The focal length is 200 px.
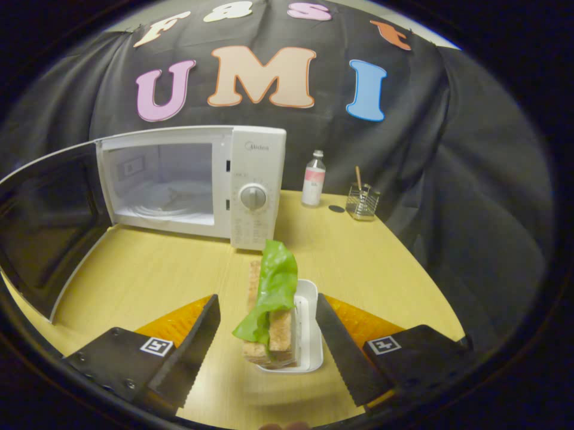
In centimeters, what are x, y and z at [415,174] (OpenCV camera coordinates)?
(59.5, -20.9, 72.0)

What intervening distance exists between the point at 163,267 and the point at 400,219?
95.1 cm

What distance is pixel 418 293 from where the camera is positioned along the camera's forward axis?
1.022 ft

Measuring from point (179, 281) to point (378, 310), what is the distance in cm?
35.5

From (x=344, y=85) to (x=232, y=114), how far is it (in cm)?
43.1

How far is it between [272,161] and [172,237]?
0.297 metres

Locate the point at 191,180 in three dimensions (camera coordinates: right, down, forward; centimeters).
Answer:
(-26.8, -11.5, 48.9)

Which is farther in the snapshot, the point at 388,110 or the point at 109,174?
the point at 388,110

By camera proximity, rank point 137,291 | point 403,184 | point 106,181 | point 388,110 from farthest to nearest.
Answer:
point 403,184 → point 388,110 → point 106,181 → point 137,291

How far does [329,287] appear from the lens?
12.73 inches

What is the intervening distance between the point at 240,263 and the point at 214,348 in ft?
0.628

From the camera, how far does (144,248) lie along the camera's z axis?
1.069ft

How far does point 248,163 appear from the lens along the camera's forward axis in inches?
11.14

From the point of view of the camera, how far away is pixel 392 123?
59.8cm

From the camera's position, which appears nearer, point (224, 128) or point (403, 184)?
point (224, 128)

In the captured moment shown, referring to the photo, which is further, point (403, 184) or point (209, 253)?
point (403, 184)

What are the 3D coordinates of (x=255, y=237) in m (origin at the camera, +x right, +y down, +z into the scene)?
(-0.060, 0.049, 0.357)

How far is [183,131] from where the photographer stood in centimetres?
25.8

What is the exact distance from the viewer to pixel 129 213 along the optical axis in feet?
1.139

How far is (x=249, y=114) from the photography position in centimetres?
57.7

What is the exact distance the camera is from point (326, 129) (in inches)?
24.39

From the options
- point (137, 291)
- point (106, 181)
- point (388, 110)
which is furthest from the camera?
point (388, 110)

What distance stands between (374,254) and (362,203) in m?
0.211
